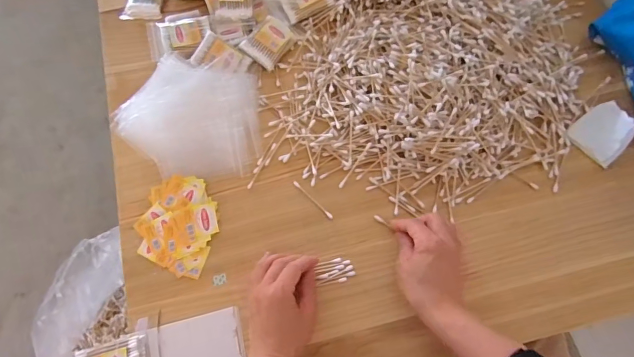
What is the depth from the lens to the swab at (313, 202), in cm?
52.6
